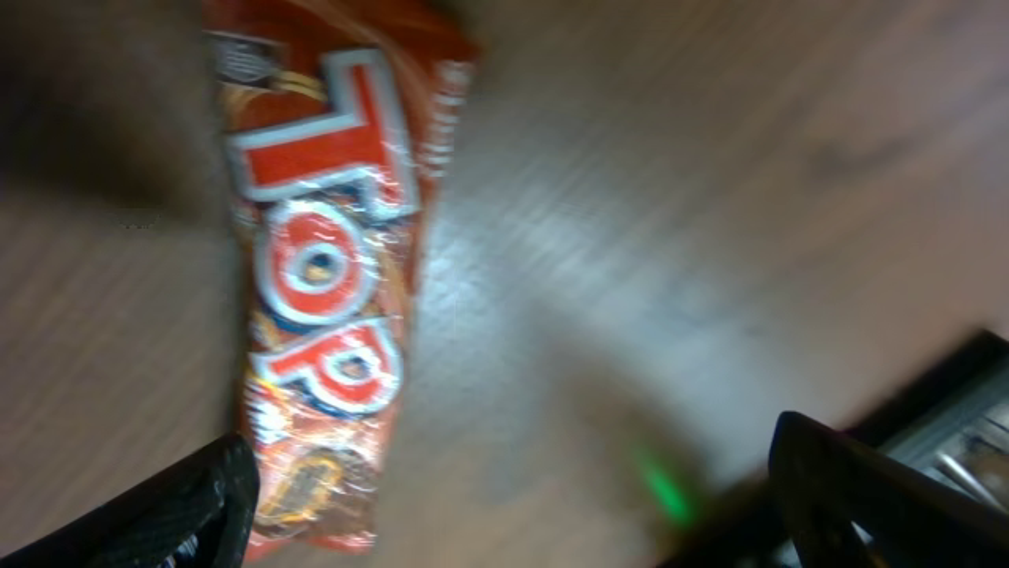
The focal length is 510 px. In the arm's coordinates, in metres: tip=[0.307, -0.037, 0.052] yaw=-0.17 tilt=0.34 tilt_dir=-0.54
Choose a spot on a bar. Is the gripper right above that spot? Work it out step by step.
Bar: at (317, 316)
Spot straight below the gripper: (430, 293)
Error right in the picture ≈ -0.029 m
Error up in the picture ≈ 0.011 m (as if seen from straight overhead; perspective puts the point's pixel below the landing spot)
Picture right, in the arm's axes = (cos(yaw), sin(yaw)) = (cos(-0.17), sin(-0.17)) = (0.986, -0.169)
Picture up, in the arm's axes = (-sin(yaw), cos(yaw)) = (0.169, 0.986)
Move = error right × picture right + error up × picture up = -0.029 × (0.986, -0.169) + 0.011 × (0.169, 0.986) = (-0.027, 0.016) m
Goal = tip + move = (0.307, -0.037) + (-0.027, 0.016) = (0.280, -0.021) m
Length of the move = √((-0.027)² + 0.016²) = 0.031 m
Lined up (within 0.02 m)? 0.031 ≥ 0.02, so no
